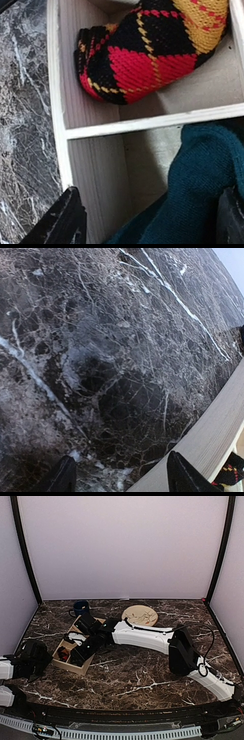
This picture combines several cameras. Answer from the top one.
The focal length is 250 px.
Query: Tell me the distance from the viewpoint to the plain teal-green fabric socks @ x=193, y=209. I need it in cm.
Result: 8.2
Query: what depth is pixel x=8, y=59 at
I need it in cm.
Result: 19.8
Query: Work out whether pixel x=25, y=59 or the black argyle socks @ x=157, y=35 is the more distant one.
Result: pixel x=25, y=59
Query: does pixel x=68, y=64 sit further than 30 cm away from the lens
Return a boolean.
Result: False
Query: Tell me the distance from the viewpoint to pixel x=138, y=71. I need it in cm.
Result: 10.1
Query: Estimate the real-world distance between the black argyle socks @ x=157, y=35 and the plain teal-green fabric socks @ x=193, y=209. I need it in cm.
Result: 6.7
